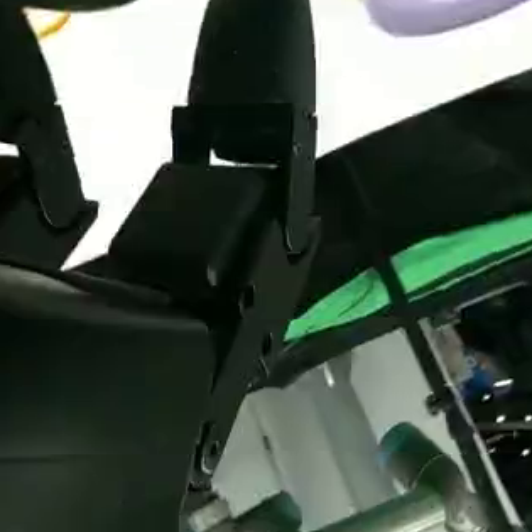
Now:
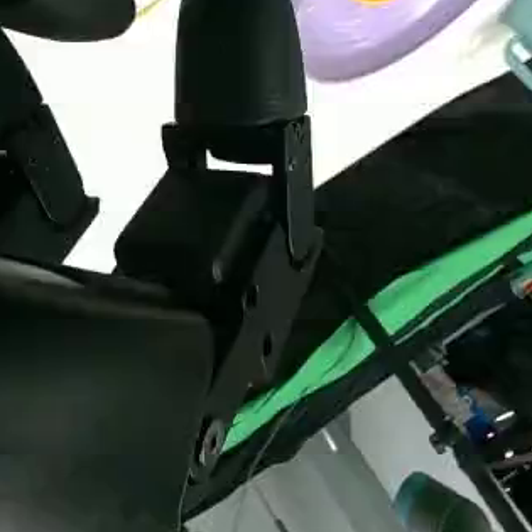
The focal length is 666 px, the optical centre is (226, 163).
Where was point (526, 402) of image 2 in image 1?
[528, 375]
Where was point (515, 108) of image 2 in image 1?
out of view
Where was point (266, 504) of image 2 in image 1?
[256, 418]
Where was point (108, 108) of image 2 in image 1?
[164, 25]
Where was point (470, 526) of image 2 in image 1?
[446, 481]
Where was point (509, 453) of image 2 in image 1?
[500, 418]
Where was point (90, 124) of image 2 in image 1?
[142, 37]
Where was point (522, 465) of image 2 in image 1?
[511, 431]
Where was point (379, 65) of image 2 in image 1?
[455, 24]
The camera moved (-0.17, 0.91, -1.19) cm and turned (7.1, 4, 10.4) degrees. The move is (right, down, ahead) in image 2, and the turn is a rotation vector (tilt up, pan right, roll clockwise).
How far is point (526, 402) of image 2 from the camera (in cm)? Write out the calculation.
Same point in image 1: (528, 375)
Lens distortion: small
Without the rotation = (528, 375) rotated by (-7.1, -4, -10.4) degrees = (526, 405)
Parallax in y = 405 - 402 = 3 px, too small to triangulate
Depth by eye ≈ 265.9 cm
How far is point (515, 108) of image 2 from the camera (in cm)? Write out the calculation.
Same point in image 1: out of view, so can't triangulate
Depth by eye ≈ 98.9 cm
